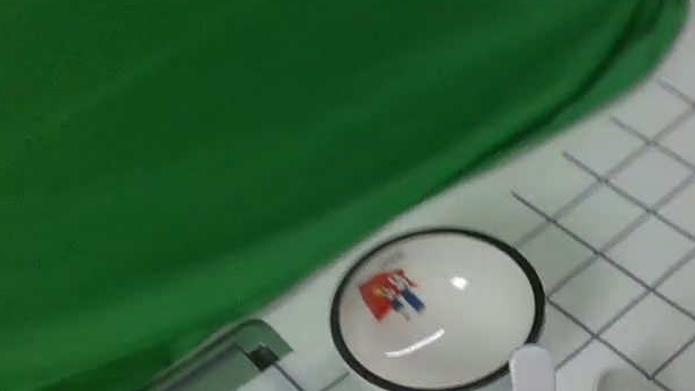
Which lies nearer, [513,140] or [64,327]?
[64,327]

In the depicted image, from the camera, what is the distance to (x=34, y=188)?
1.664 ft

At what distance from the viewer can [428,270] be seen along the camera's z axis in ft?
1.89

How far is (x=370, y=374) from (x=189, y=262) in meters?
0.13

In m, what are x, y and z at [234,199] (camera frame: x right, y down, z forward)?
(-0.062, 0.002, 0.579)

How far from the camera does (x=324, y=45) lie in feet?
1.86

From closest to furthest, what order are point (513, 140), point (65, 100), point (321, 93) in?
point (65, 100) < point (321, 93) < point (513, 140)

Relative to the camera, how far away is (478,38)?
636mm

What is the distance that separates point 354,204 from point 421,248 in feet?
0.25

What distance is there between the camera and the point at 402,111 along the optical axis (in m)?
0.62

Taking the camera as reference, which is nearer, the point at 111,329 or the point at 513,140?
the point at 111,329

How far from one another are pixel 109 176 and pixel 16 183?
0.04 m

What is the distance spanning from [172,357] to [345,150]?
0.507ft

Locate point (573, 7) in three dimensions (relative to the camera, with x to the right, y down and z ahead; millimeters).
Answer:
(148, -123, 672)

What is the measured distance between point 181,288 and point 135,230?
50 millimetres

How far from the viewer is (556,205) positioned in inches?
25.63

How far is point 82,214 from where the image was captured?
52.8 cm

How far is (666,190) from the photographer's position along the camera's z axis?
25.34 inches

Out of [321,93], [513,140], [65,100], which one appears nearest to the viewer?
[65,100]

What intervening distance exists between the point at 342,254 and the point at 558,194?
0.475 ft

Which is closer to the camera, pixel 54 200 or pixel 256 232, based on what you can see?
pixel 54 200

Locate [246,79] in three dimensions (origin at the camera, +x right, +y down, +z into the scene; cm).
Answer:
(-5.2, -6.0, 54.7)

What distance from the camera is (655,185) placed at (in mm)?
648
